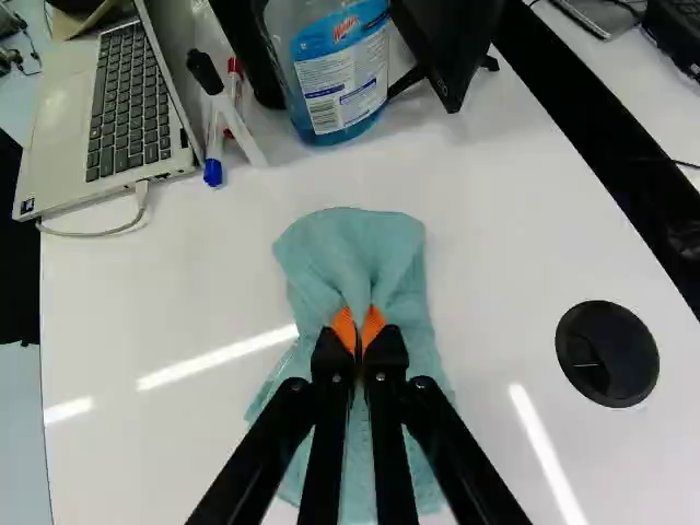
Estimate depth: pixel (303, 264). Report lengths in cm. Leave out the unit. 22.5
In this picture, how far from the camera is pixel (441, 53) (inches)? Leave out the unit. 9.3
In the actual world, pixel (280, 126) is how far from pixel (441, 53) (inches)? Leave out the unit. 7.5
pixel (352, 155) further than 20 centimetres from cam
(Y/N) Y.
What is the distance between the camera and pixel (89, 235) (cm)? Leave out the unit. 27.9
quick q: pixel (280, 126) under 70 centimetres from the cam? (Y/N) Y.
